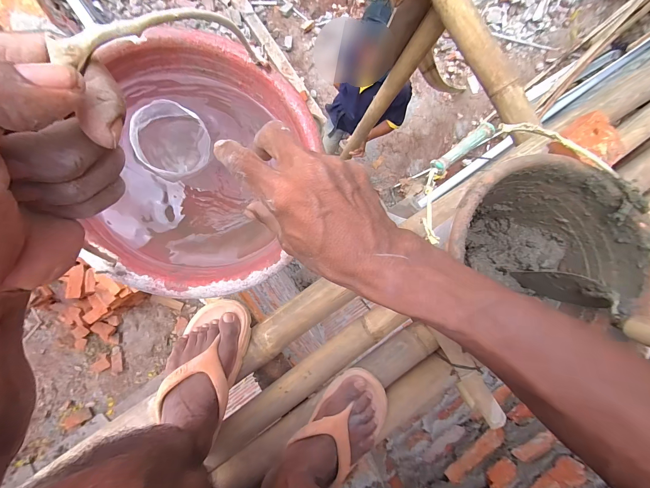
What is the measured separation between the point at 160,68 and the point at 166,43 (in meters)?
0.030

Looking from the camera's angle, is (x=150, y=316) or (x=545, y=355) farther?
(x=150, y=316)

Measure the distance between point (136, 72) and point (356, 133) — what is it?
3.741 feet

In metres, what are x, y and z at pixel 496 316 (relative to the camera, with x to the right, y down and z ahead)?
(0.103, 0.044, 0.173)

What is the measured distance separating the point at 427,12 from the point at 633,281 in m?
0.709

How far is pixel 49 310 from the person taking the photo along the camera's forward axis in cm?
208.3

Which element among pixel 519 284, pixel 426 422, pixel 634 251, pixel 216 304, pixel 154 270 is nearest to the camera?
pixel 154 270

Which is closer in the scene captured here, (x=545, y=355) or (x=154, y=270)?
(x=545, y=355)

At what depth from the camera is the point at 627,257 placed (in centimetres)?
36.4

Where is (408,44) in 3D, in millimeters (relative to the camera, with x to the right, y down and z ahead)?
(234, -555, 799)

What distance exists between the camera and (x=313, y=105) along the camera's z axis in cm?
246.2

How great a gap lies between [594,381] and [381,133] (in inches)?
61.23

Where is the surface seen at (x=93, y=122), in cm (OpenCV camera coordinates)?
(-9.2, -4.8, 11.3)

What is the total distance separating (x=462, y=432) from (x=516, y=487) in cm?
14.9

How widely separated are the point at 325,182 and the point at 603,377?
0.647 feet

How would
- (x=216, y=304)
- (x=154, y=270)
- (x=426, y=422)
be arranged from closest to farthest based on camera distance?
(x=154, y=270) < (x=216, y=304) < (x=426, y=422)

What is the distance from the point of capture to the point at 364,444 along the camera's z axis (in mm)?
456

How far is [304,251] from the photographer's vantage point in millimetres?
197

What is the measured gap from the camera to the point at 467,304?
0.179 metres

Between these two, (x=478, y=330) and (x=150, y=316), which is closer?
(x=478, y=330)

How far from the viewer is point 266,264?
0.924 ft

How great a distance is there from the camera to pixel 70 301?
1.912 m

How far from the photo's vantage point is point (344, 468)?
1.401ft
